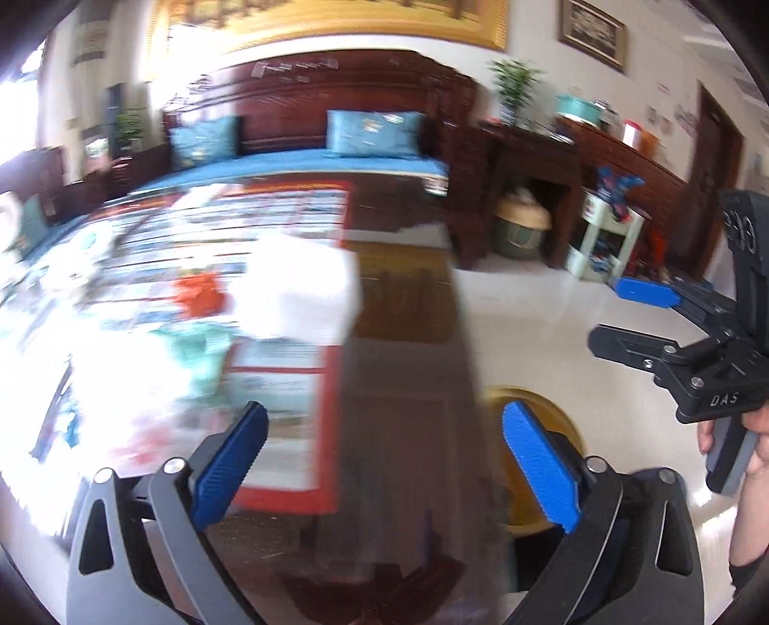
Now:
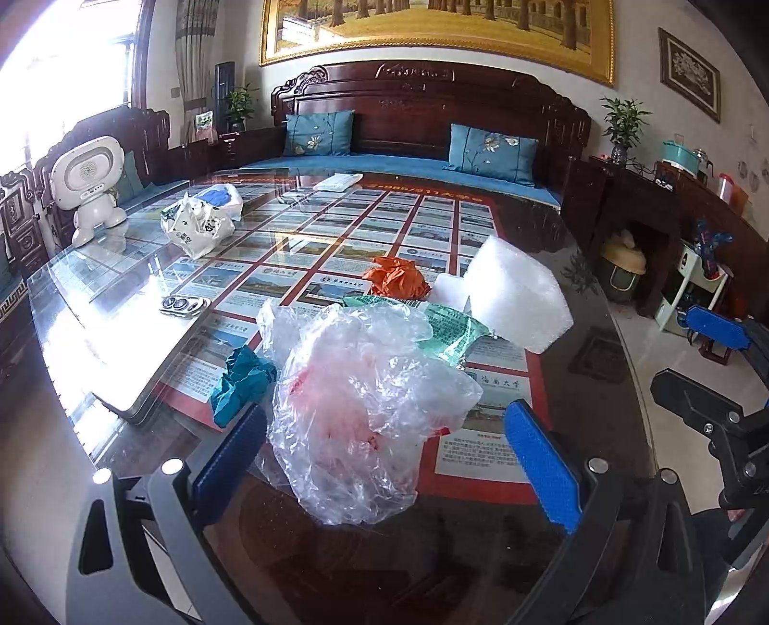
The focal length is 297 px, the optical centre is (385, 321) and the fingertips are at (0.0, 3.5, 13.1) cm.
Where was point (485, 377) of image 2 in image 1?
[271, 380]
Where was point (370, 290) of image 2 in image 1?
[185, 308]
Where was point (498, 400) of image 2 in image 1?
[279, 403]
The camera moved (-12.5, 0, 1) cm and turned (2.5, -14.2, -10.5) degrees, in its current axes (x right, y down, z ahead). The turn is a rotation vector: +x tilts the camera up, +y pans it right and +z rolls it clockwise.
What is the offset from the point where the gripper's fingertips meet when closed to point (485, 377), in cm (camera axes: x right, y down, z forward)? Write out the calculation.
Match in image 1: (271, 380)
Lens distortion: too large to triangulate
Depth by eye ≈ 23.4 cm
Right of the camera ≈ 8.3 cm
Down from the camera ≈ 4.7 cm
Offset = (right, down, depth) − fingertips = (8.3, 4.7, 23.4) − (0.0, 3.5, 13.1) = (8.3, 1.2, 10.3) cm
Between the fingers? no
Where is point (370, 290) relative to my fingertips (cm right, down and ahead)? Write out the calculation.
Match in image 1: (185, 308)
Lens distortion: too large to triangulate
Depth by eye ≈ 30.6 cm
Right of the camera = (x − centre x) × depth ÷ focal length = (370 − 385) × 30.6 ÷ 297 = -1.5 cm
Down from the camera = (y − centre y) × depth ÷ focal length = (290 − 321) × 30.6 ÷ 297 = -3.2 cm
Offset = (right, down, depth) − fingertips = (-1.5, -3.2, 30.6) − (0.0, 3.5, 13.1) = (-1.5, -6.7, 17.5) cm
Between the fingers? no
